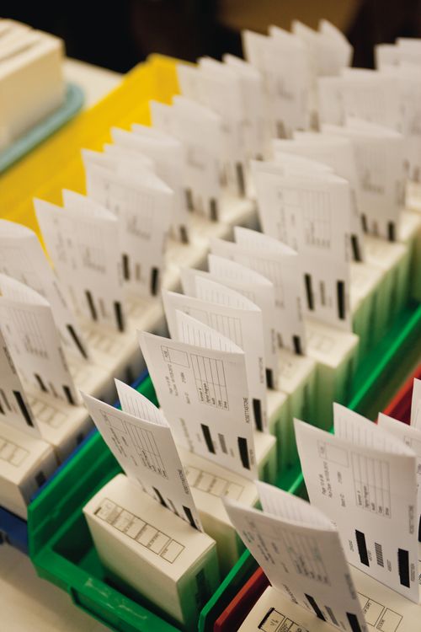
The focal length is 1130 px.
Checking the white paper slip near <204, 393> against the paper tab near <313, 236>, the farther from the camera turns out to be the paper tab.
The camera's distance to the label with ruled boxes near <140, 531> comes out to 779 mm.
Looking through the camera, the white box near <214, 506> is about 786 mm away.
